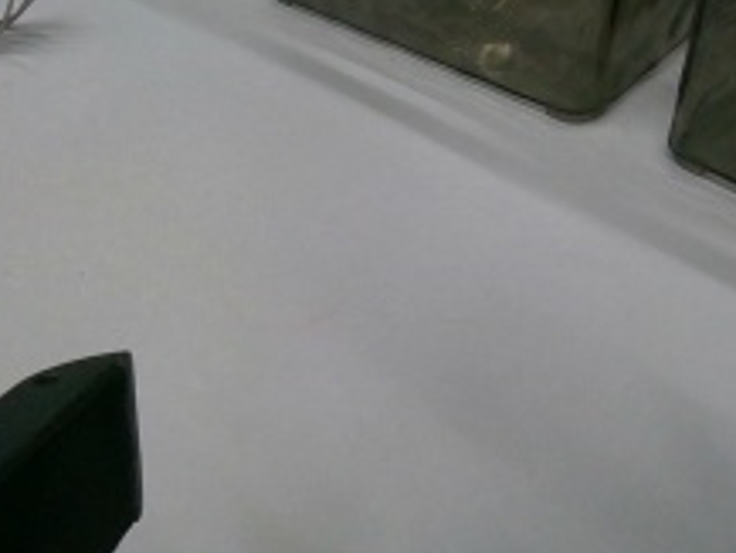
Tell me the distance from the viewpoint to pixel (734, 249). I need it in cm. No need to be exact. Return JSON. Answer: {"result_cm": 18}
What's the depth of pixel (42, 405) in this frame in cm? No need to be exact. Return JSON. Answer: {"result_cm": 8}
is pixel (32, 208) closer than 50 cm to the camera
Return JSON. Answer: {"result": true}
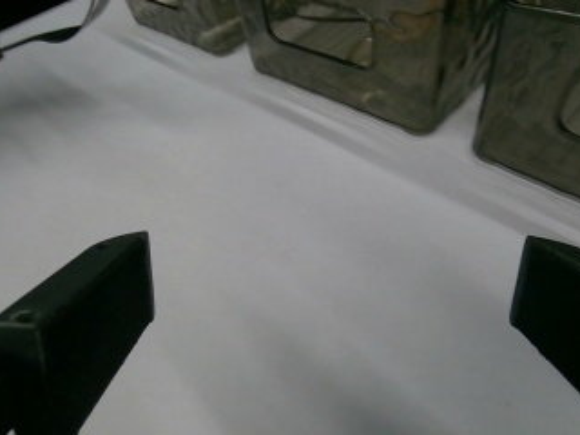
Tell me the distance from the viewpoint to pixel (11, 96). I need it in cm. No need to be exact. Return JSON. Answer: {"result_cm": 34}
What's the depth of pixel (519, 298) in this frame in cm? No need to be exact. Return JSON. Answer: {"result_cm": 9}
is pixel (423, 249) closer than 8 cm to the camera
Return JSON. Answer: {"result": false}
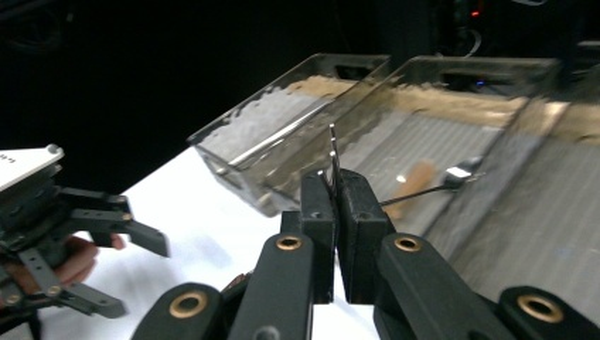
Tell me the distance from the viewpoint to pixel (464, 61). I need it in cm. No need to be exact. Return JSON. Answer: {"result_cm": 34}
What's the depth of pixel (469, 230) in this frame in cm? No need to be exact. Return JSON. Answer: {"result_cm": 25}
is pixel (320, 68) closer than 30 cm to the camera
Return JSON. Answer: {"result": false}
